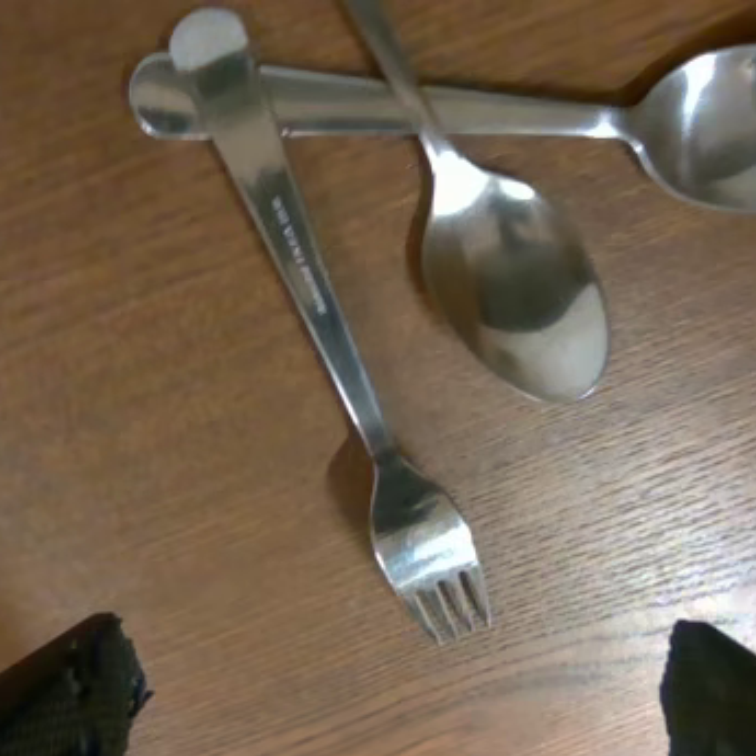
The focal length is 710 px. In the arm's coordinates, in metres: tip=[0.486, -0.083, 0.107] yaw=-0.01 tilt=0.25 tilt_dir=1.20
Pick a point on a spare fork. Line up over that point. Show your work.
Spare fork: at (358, 417)
Where the gripper would land: (362, 440)
Error right in the picture ≈ -0.001 m
Error up in the picture ≈ 0.007 m
Picture right, in the arm's axes = (cos(yaw), sin(yaw)) = (cos(-0.01), sin(-0.01)) = (1.000, -0.010)
Picture up, in the arm's axes = (-sin(yaw), cos(yaw)) = (0.010, 1.000)
Move = error right * picture right + error up * picture up = -0.001 * (1.000, -0.010) + 0.007 * (0.010, 1.000) = (-0.001, 0.007) m
New position = tip + move = (0.486, -0.083) + (-0.001, 0.007) = (0.485, -0.076) m
Length of the move = sqrt((-0.001)^2 + 0.007^2) = 0.007 m
Already lined up (within 0.02 m)? 0.007 < 0.02, so yes
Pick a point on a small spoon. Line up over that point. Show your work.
Small spoon: at (516, 275)
Where the gripper would land: (362, 440)
Error right in the picture ≈ 0.039 m
Error up in the picture ≈ 0.047 m
Picture right, in the arm's axes = (cos(yaw), sin(yaw)) = (cos(-0.01), sin(-0.01)) = (1.000, -0.010)
Picture up, in the arm's axes = (-sin(yaw), cos(yaw)) = (0.010, 1.000)
Move = error right * picture right + error up * picture up = 0.039 * (1.000, -0.010) + 0.047 * (0.010, 1.000) = (0.039, 0.047) m
New position = tip + move = (0.486, -0.083) + (0.039, 0.047) = (0.525, -0.036) m
Length of the move = sqrt(0.039^2 + 0.047^2) = 0.061 m
Already lined up (within 0.02 m)? 0.061 >= 0.02, so no
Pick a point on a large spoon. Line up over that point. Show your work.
Large spoon: at (752, 126)
Where the gripper would land: (362, 440)
Error right in the picture ≈ 0.102 m
Error up in the picture ≈ 0.085 m
Picture right, in the arm's axes = (cos(yaw), sin(yaw)) = (cos(-0.01), sin(-0.01)) = (1.000, -0.010)
Picture up, in the arm's axes = (-sin(yaw), cos(yaw)) = (0.010, 1.000)
Move = error right * picture right + error up * picture up = 0.102 * (1.000, -0.010) + 0.085 * (0.010, 1.000) = (0.103, 0.084) m
New position = tip + move = (0.486, -0.083) + (0.103, 0.084) = (0.589, 0.001) m
Length of the move = sqrt(0.103^2 + 0.084^2) = 0.133 m
Already lined up (within 0.02 m)? 0.133 >= 0.02, so no
